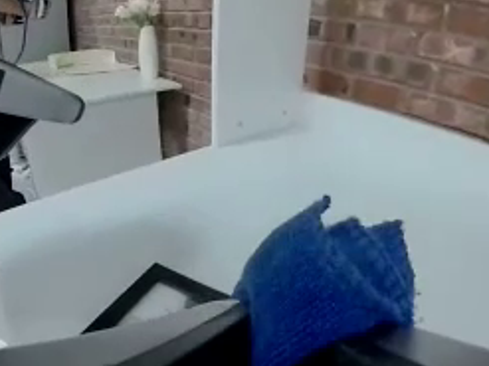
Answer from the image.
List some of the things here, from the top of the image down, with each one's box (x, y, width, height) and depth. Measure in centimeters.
1. white vase: [139, 24, 21, 57]; 111.4 cm
2. black picture frame: [83, 263, 149, 71]; 23.6 cm

